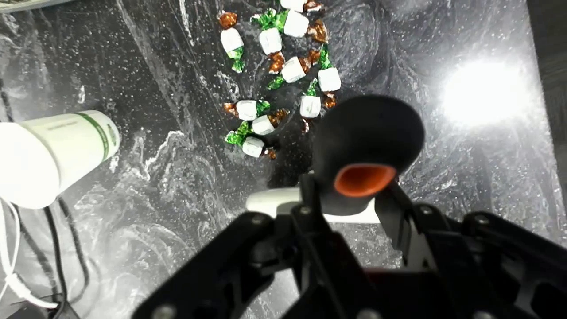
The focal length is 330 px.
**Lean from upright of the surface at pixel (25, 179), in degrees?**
about 85 degrees

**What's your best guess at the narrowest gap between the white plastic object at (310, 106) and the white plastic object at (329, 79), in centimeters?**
about 1 centimeter

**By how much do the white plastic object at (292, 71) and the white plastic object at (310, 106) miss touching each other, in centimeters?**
about 2 centimeters

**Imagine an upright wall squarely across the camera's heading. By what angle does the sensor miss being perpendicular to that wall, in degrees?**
about 25 degrees

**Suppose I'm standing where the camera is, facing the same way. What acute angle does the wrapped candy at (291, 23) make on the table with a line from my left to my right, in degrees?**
about 13 degrees

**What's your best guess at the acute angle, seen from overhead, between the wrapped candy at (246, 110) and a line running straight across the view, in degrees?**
about 1 degree

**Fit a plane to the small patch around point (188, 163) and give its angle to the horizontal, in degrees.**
about 0 degrees

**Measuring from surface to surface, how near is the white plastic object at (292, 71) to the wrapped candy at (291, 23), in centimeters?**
about 2 centimeters

